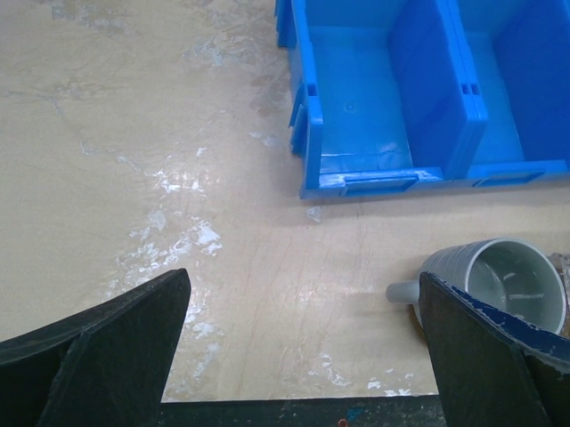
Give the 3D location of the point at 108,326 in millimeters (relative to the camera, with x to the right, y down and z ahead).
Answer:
(-42, 27, 96)

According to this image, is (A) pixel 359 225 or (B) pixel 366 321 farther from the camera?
(A) pixel 359 225

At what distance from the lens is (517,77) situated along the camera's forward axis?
1.483ft

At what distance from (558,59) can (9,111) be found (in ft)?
1.87

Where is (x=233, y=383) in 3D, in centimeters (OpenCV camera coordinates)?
(-4.6, 15.5, 35.2)

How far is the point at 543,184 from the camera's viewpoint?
444 mm

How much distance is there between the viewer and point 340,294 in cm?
38.3

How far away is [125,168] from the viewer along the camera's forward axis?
395 millimetres

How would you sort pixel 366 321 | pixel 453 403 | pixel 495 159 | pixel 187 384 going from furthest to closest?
pixel 495 159 → pixel 366 321 → pixel 187 384 → pixel 453 403

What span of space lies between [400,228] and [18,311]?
1.201ft

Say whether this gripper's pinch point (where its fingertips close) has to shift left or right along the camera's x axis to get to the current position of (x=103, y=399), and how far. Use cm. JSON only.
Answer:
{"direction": "left", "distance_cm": 5.0}

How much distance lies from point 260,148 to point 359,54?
17.6 centimetres

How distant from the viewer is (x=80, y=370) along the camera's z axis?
8.5cm

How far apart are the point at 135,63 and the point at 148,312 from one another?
1.256ft

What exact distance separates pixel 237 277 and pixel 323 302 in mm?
88

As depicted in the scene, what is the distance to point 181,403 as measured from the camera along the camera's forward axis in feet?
1.13

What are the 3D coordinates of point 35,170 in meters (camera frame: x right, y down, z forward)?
(-0.235, -0.041, 0.386)

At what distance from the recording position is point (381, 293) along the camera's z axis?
15.28 inches

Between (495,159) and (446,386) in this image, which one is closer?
(446,386)

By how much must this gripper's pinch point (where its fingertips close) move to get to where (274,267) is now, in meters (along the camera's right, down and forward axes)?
(-0.017, 0.028, 0.236)

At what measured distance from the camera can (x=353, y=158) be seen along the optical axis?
0.42 metres

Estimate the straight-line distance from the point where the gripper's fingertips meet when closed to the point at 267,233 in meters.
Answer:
0.24

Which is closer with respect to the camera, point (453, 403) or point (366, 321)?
point (453, 403)

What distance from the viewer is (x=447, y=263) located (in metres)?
0.32

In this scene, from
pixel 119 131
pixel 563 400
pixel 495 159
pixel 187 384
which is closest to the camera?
pixel 563 400

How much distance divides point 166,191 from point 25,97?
16.9 centimetres

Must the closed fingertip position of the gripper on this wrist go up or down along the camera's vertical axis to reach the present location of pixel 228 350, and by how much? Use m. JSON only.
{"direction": "down", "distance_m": 0.101}
